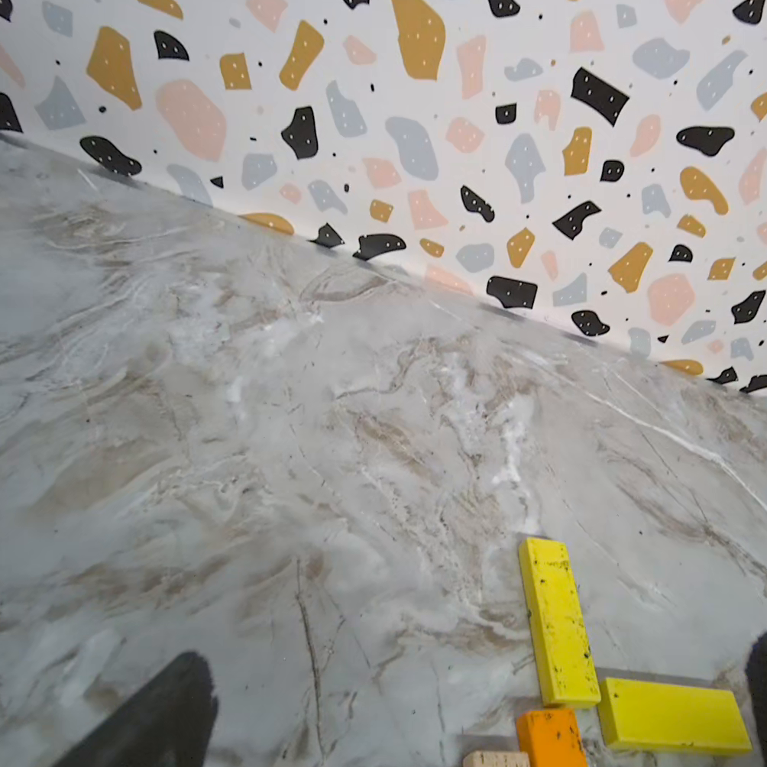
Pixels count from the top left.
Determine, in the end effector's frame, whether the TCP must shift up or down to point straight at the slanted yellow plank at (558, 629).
For pointing at the slanted yellow plank at (558, 629), the required vertical shift in the gripper's frame is down.
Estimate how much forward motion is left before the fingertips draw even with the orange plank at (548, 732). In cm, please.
The remaining forward travel before the fingers are even with the orange plank at (548, 732) is 9.2 cm.
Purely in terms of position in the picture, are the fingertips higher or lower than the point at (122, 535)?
In the picture, the fingertips appear lower than the point at (122, 535).
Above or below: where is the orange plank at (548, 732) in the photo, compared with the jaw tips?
The orange plank at (548, 732) appears below the jaw tips in the photo.
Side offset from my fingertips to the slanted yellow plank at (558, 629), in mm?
The horizontal offset in the image from the tool tip to the slanted yellow plank at (558, 629) is 56 mm to the right.
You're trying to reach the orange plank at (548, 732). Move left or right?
To grasp the orange plank at (548, 732), the jaws have to slide right.
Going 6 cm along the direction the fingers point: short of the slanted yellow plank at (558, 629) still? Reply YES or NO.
YES
